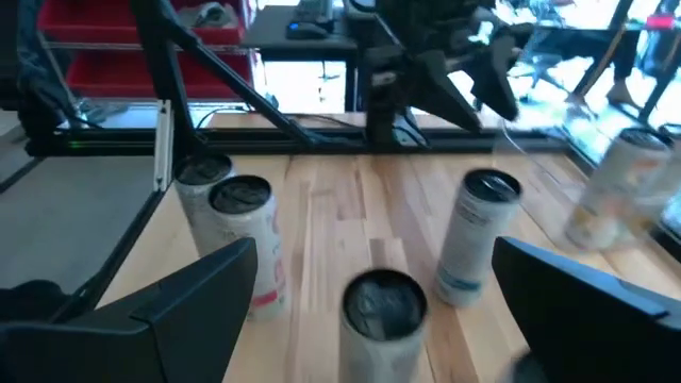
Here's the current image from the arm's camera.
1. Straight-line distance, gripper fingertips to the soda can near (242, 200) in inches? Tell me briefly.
I'd put it at 8.7 inches.
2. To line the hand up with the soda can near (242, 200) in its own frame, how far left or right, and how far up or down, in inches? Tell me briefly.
It's 4.1 inches to the left and 2.3 inches down.
